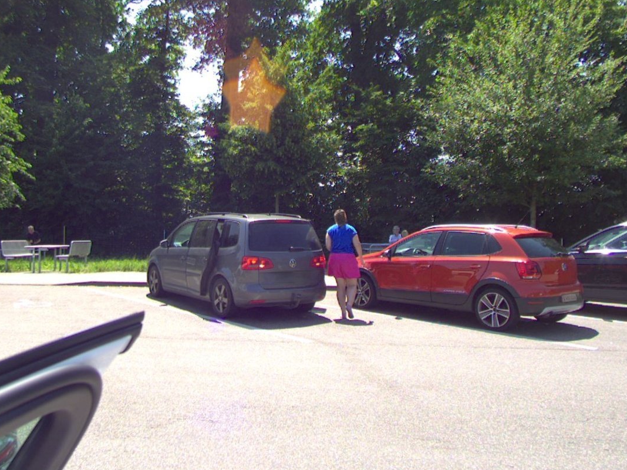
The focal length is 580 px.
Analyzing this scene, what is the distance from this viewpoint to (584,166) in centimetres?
1858

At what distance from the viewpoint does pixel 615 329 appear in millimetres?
9059

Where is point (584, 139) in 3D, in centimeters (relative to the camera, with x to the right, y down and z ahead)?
(738, -246, 1684)

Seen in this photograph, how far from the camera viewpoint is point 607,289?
10559 millimetres

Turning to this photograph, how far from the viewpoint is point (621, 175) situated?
21851 mm

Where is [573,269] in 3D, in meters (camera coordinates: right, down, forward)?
(3.81, 0.45, 9.06)

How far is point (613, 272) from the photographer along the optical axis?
10460mm

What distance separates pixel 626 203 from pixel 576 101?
19.5ft

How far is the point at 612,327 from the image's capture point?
9.14m

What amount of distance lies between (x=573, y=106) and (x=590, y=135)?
94 centimetres

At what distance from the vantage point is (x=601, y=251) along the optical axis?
34.9 feet

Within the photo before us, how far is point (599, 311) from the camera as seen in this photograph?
11.0 m

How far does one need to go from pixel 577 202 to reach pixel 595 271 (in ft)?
40.4

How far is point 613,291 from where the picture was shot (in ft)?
34.5

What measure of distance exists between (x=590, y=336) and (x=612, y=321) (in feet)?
5.65

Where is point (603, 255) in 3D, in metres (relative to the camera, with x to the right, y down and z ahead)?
(4.89, 0.31, 10.55)
